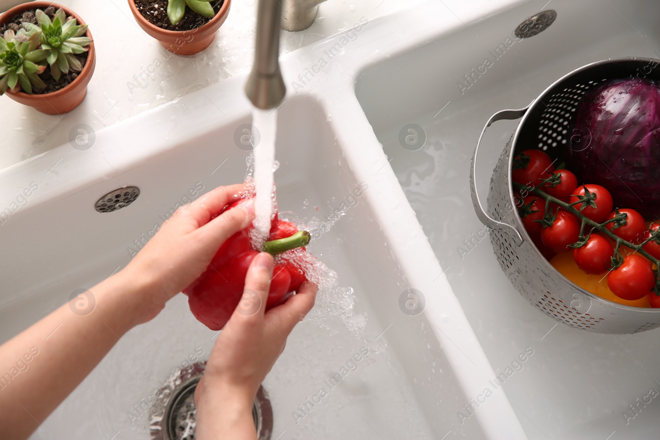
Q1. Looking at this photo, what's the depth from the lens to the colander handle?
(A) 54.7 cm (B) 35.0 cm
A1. A

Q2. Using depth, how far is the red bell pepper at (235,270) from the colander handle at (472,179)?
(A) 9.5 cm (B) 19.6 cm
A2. B

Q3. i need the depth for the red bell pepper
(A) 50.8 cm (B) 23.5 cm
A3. A

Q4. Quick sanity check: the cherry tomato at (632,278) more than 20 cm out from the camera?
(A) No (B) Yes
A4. B

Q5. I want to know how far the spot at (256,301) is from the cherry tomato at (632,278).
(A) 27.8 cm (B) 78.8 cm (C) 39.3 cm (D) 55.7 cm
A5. A

